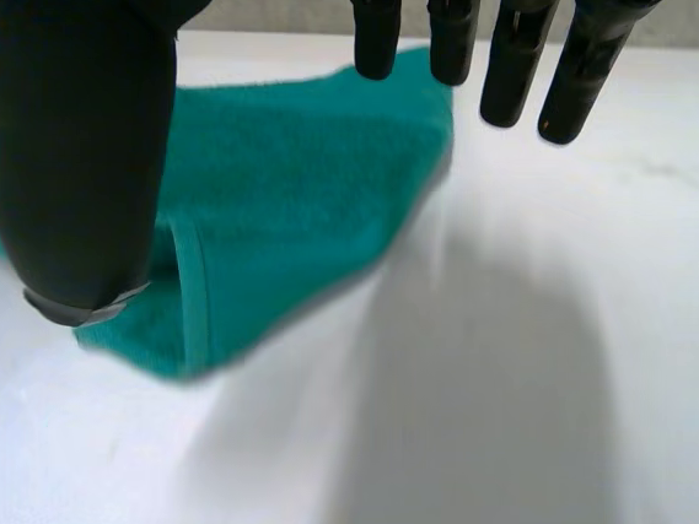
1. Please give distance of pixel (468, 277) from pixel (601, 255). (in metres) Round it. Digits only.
0.07
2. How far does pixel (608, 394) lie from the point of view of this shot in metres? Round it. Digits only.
0.16
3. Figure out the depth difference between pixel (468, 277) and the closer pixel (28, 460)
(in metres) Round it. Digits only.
0.07
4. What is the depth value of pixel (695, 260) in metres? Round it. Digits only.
0.22
